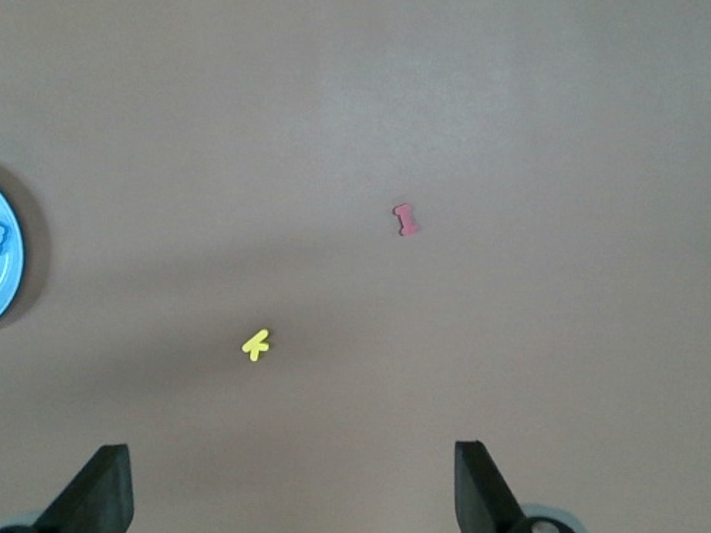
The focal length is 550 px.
(1) Range to the table at column 292, row 476? Tell me briefly.
Solution: Approximately 0.635 meters.
(2) The point at column 380, row 36 closer than 0.75 meters to the lens? Yes or no?
Solution: yes
